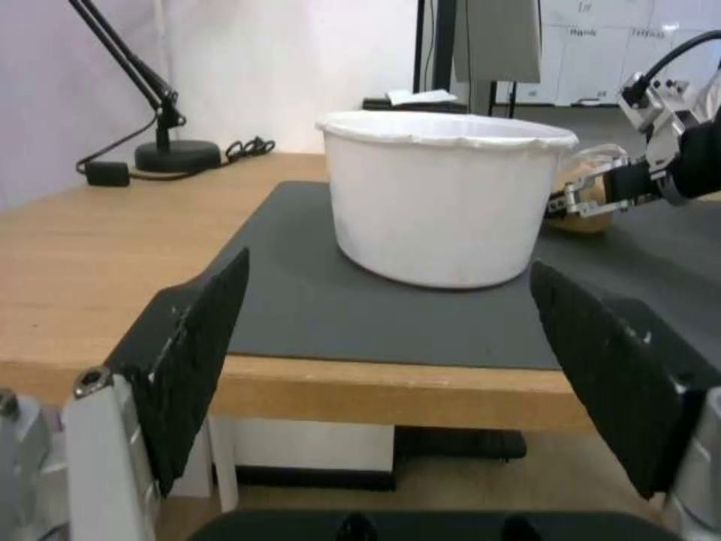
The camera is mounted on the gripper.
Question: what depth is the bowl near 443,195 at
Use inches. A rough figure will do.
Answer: About 10 inches.

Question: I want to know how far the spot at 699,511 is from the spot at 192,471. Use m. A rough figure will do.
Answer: About 1.21 meters.

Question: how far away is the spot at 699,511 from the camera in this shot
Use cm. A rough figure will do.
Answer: About 7 centimeters.

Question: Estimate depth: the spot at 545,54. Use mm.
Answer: About 2624 millimeters.

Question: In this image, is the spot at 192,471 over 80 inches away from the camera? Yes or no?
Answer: No.

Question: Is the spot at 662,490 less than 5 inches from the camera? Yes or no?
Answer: Yes.

